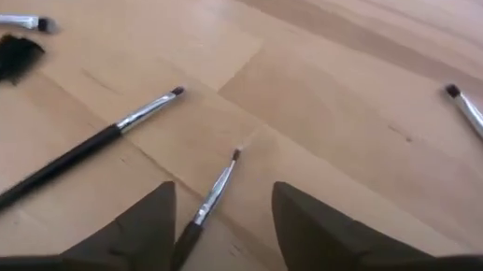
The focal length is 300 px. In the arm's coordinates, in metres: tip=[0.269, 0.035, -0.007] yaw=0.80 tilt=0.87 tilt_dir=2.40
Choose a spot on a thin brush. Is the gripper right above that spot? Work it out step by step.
Thin brush: at (215, 190)
Where the gripper would land: (225, 207)
Gap right in the picture ≈ -0.003 m
Gap up in the picture ≈ 0.008 m
Picture right, in the arm's axes = (cos(yaw), sin(yaw)) = (cos(0.80), sin(0.80)) = (0.697, 0.717)
Picture up, in the arm's axes = (-sin(yaw), cos(yaw)) = (-0.717, 0.697)
Move = gap right · picture right + gap up · picture up = -0.003 · (0.697, 0.717) + 0.008 · (-0.717, 0.697) = (-0.008, 0.003) m
Goal = tip + move = (0.269, 0.035) + (-0.008, 0.003) = (0.261, 0.038) m
Length of the move = √((-0.008)² + 0.003²) = 0.009 m
Lined up (within 0.02 m)? 0.009 < 0.02, so yes
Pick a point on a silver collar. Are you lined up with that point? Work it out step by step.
Silver collar: at (147, 112)
Where the gripper would land: (225, 207)
Gap right in the picture ≈ -0.035 m
Gap up in the picture ≈ 0.046 m
Picture right, in the arm's axes = (cos(yaw), sin(yaw)) = (cos(0.80), sin(0.80)) = (0.697, 0.717)
Picture up, in the arm's axes = (-sin(yaw), cos(yaw)) = (-0.717, 0.697)
Move = gap right · picture right + gap up · picture up = -0.035 · (0.697, 0.717) + 0.046 · (-0.717, 0.697) = (-0.057, 0.007) m
Goal = tip + move = (0.269, 0.035) + (-0.057, 0.007) = (0.212, 0.042) m
Length of the move = √((-0.057)² + 0.007²) = 0.057 m
Lined up (within 0.02 m)? 0.057 ≥ 0.02, so no
